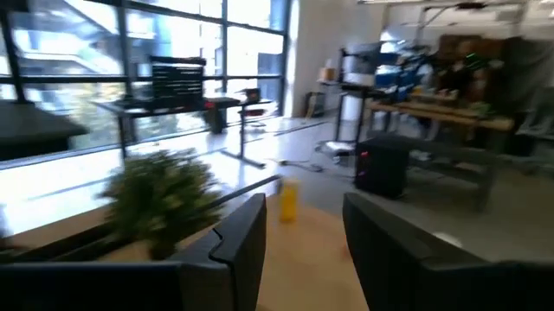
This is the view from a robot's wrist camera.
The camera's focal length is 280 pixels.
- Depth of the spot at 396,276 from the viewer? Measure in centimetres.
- Close to 6.7 cm.
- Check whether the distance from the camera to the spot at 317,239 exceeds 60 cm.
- No.
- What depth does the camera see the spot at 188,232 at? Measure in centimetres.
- I'd say 41.3 cm.
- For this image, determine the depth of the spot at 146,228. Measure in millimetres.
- 386 mm, roughly.
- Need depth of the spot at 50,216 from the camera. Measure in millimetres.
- I'd say 2037 mm.
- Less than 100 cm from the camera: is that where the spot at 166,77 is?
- No.
